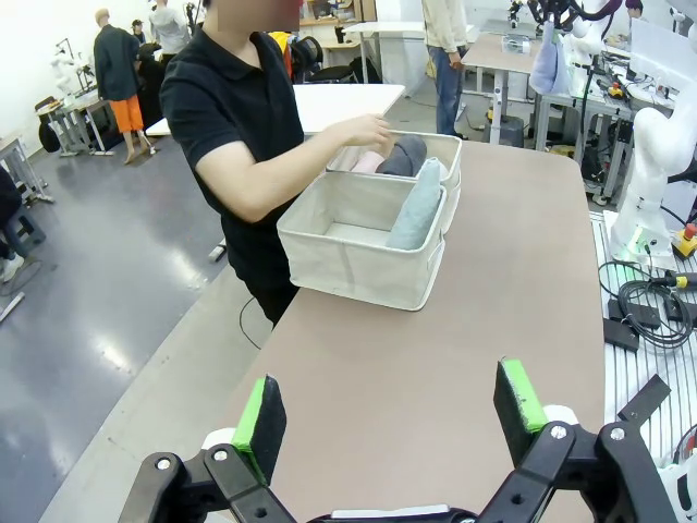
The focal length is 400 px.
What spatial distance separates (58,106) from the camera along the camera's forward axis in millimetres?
3546

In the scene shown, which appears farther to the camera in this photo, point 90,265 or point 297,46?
point 297,46

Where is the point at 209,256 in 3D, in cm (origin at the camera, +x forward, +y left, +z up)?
(231.8, 83.4, 5.6)

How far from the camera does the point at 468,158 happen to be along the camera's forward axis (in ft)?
3.618

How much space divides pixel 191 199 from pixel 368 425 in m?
2.703

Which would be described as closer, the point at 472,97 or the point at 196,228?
the point at 196,228

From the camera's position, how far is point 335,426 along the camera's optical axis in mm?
563

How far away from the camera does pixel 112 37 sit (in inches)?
107.22

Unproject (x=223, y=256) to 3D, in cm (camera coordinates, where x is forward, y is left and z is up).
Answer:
(229.9, 73.5, 5.5)

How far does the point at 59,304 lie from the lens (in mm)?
2140

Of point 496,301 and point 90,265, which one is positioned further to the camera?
point 90,265

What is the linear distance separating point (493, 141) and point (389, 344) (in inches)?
80.21

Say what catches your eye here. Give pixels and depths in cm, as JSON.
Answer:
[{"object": "table", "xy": [459, 326], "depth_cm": 67.5}, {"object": "bins", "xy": [350, 256], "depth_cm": 67.7}]

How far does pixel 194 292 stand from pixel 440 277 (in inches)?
66.80

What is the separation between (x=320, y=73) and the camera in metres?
3.502

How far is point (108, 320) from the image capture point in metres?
1.998

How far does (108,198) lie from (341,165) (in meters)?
3.027

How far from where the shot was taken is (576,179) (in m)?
0.987
